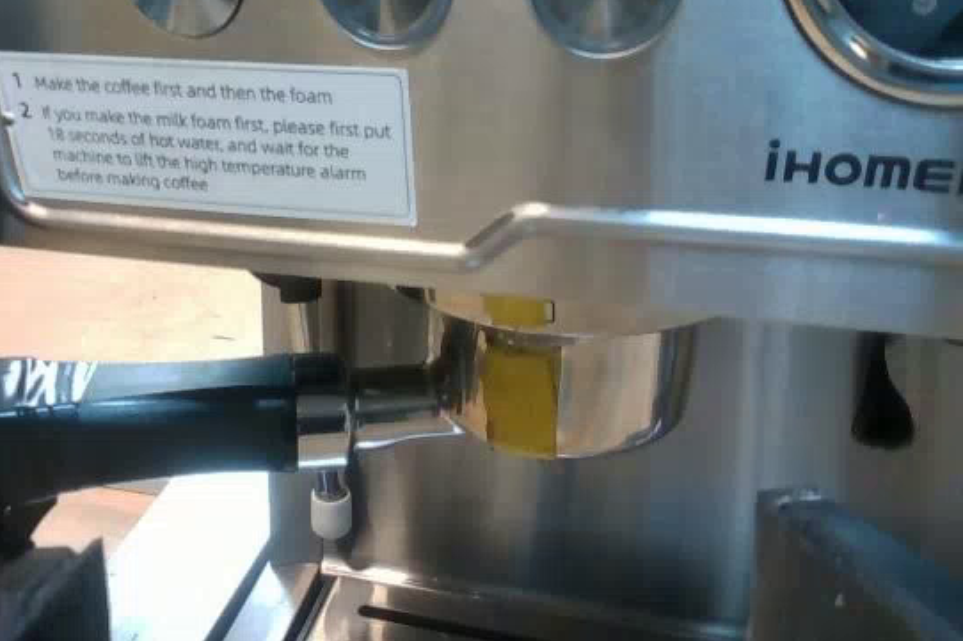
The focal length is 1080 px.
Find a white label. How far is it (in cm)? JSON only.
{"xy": [187, 135], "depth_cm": 17.2}
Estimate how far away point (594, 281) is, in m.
0.166
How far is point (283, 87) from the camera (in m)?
0.163
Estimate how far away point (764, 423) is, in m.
0.297
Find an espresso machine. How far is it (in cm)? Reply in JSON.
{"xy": [585, 189], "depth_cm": 15.8}
